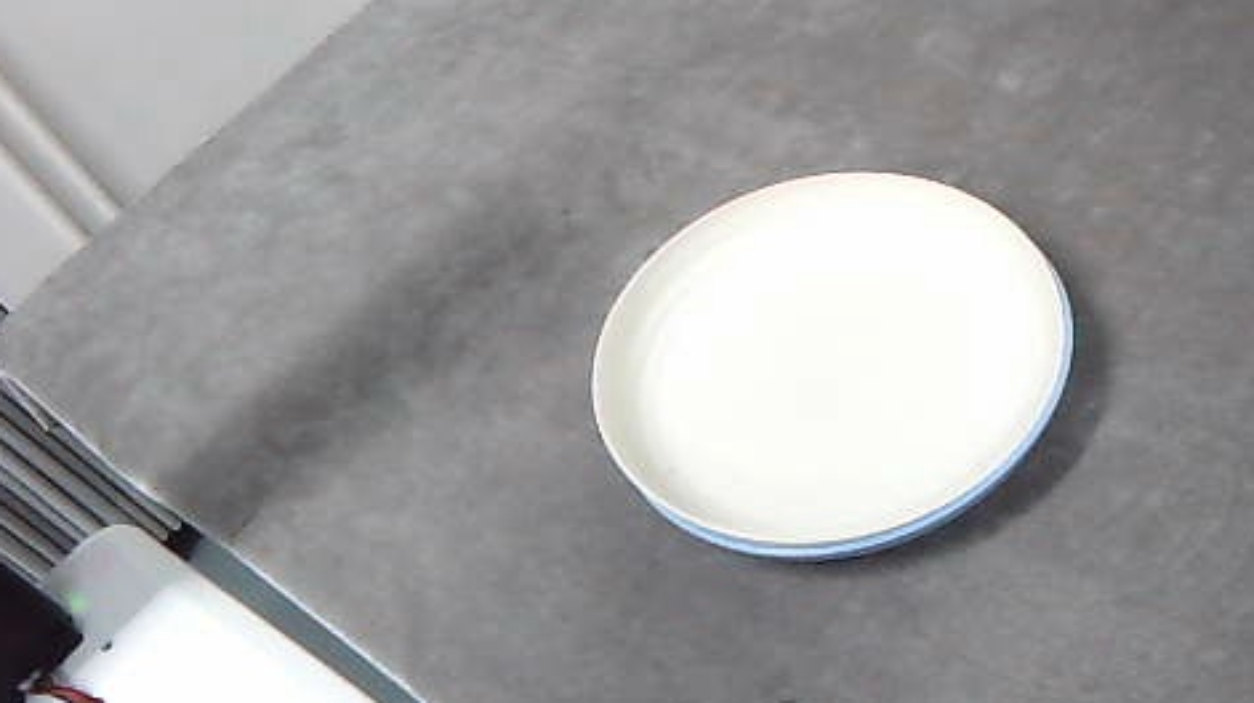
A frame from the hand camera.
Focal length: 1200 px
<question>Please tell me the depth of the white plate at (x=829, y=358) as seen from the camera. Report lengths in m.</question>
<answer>0.529 meters</answer>
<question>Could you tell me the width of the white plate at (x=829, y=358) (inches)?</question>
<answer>7.7 inches</answer>
